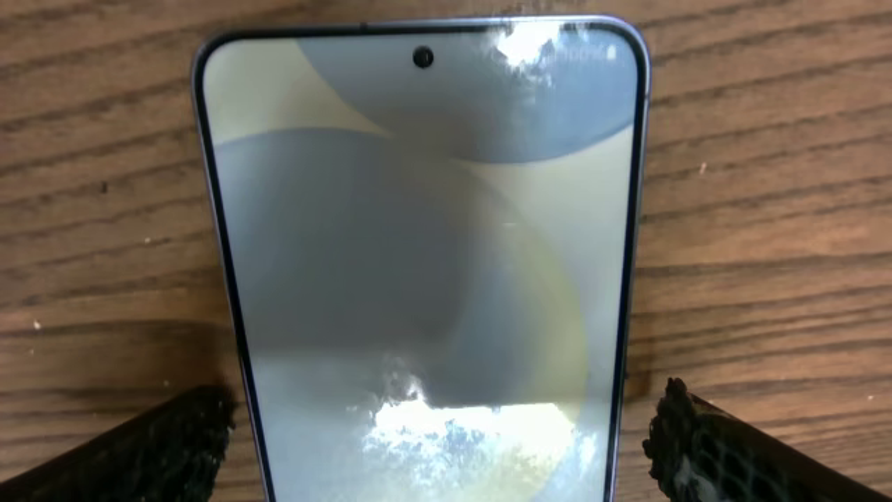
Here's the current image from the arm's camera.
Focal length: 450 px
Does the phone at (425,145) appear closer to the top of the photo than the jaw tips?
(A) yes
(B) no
(A) yes
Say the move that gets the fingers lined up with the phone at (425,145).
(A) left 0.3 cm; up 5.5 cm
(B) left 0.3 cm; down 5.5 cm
(A) left 0.3 cm; up 5.5 cm
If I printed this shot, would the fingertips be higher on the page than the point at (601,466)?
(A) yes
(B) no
(A) yes
